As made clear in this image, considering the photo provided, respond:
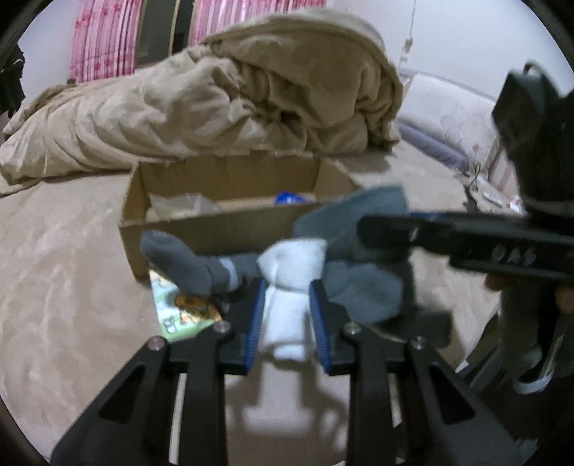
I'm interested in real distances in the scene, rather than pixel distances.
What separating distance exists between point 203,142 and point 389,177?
17.13 inches

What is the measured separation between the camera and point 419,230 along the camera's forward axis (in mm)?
98

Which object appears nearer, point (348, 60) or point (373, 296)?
point (373, 296)

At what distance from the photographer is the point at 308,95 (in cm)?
37.3

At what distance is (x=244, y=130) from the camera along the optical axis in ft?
1.233

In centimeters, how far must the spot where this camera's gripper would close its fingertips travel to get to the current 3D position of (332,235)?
5.5

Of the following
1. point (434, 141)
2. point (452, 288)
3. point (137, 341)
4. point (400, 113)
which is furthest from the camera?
point (400, 113)

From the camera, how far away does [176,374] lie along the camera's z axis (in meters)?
0.064

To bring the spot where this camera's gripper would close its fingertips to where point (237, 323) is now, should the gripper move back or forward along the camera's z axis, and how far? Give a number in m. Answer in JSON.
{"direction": "back", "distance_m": 0.047}

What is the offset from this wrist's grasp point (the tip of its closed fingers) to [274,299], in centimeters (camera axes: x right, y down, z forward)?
(-0.7, 1.0, 1.1)

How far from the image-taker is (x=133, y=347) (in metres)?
0.122

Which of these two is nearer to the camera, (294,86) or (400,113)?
(294,86)

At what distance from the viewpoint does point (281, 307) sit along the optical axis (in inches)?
5.41

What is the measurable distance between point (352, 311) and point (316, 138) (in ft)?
1.355

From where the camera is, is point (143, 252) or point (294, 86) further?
point (294, 86)

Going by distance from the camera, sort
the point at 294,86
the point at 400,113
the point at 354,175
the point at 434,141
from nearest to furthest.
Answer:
the point at 294,86 < the point at 354,175 < the point at 434,141 < the point at 400,113

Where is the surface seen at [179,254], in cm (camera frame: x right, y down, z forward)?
(-5.9, 1.3, 11.2)

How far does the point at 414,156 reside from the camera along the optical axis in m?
0.771

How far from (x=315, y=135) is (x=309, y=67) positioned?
16.8 centimetres

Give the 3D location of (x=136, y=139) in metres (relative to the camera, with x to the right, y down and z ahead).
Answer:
(-0.264, -0.164, 0.301)

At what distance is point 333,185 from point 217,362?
27.4 centimetres

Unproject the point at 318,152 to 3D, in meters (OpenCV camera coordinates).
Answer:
(0.077, -0.187, 0.494)

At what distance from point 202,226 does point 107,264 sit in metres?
0.127

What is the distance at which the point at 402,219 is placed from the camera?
0.111 m

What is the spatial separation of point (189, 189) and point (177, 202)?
74 mm

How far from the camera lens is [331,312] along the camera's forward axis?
9.1 cm

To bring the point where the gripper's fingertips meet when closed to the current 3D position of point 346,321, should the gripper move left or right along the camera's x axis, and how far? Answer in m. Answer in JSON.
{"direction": "right", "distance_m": 0.026}
